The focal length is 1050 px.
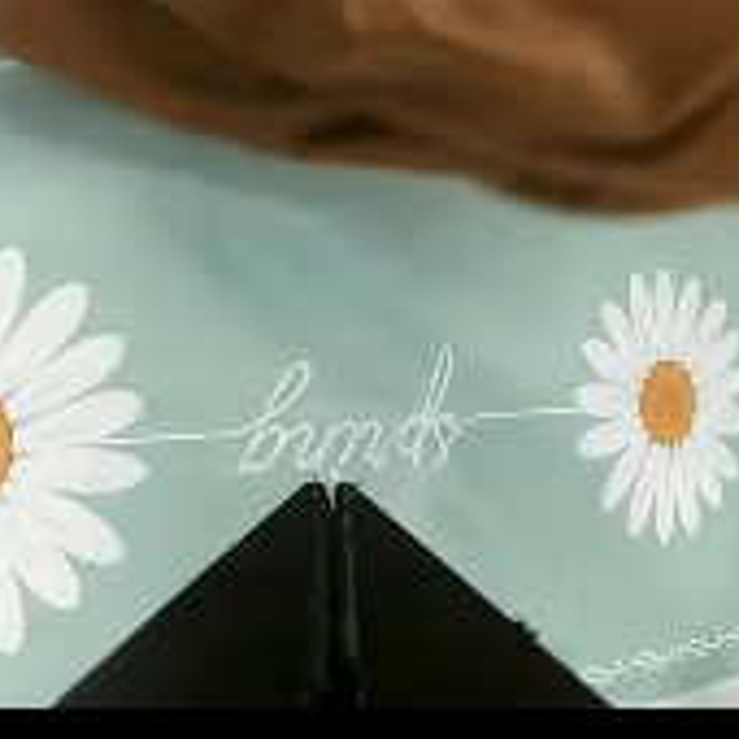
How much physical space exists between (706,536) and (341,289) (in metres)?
0.23

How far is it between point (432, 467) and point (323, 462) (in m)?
0.05

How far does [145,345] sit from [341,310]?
7.6 cm

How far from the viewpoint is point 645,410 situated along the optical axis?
0.47 metres

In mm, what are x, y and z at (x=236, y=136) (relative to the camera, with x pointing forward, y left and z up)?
(347, 44, 78)

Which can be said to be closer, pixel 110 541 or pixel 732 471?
pixel 110 541

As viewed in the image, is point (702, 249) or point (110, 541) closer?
point (110, 541)

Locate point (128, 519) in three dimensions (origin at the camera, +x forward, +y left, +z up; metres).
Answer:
(0.326, 0.076, -0.047)

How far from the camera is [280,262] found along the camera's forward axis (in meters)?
0.36

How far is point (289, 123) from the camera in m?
0.35

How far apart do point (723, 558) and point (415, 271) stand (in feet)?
0.74

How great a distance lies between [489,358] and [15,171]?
195mm

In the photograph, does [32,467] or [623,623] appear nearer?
[32,467]

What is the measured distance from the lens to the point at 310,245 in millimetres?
366

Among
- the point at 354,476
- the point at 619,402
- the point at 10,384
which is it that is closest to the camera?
the point at 10,384

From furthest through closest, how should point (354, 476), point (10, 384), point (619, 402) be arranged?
1. point (619, 402)
2. point (354, 476)
3. point (10, 384)

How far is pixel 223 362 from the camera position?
1.134 ft

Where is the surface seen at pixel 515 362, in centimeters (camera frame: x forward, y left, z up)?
(42.3, -5.9, 0.3)

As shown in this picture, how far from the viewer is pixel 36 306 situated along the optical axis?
0.31 metres

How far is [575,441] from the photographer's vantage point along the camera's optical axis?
444 millimetres

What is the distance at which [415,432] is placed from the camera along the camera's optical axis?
393 mm

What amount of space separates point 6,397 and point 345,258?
130 mm

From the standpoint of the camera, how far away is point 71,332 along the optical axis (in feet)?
1.03
